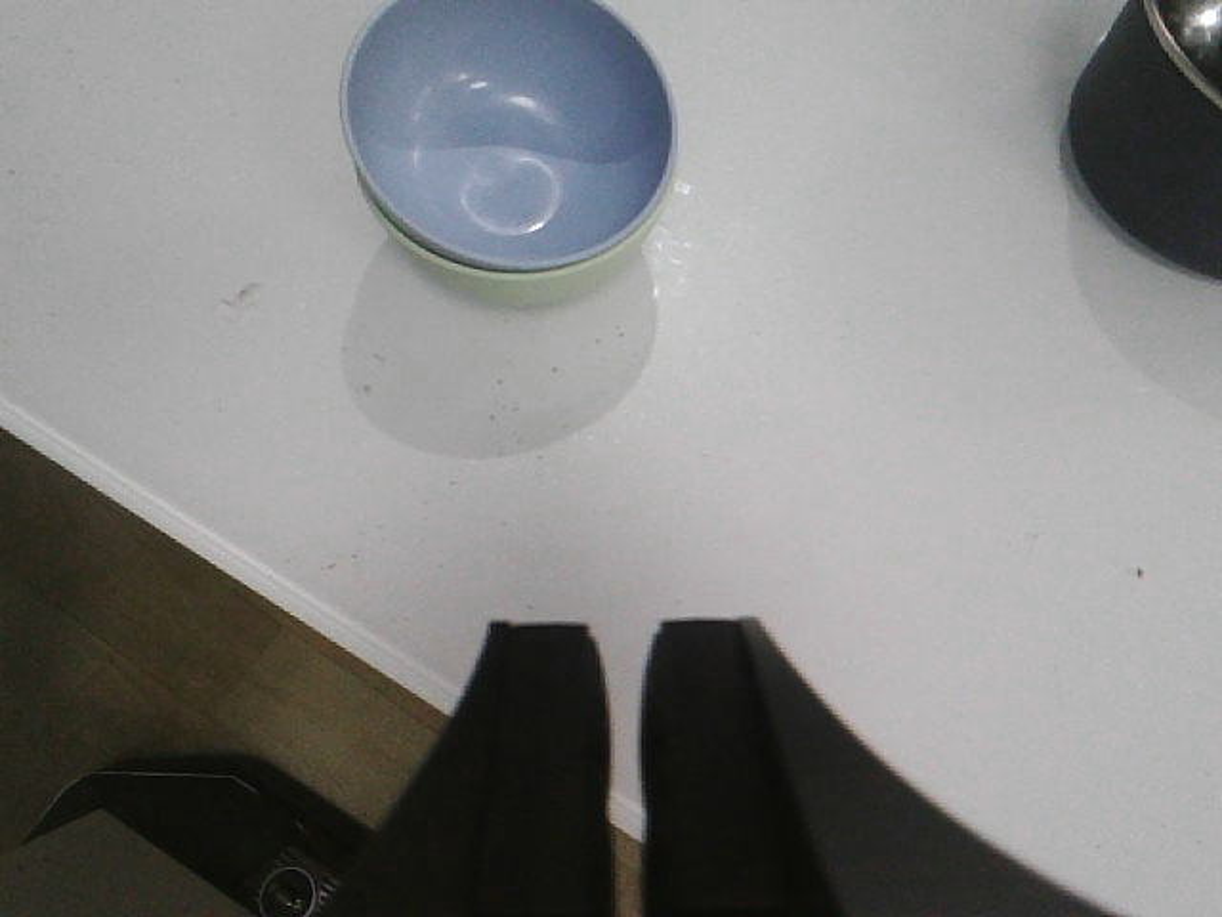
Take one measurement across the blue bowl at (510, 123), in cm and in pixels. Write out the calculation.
Actual size ≈ 13.3 cm
Edges: (346, 135), (674, 135)
Size in pixels = 674 - 346 = 328 px
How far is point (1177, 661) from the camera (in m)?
0.38
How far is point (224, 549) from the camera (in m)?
0.38
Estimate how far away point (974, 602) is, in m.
0.38
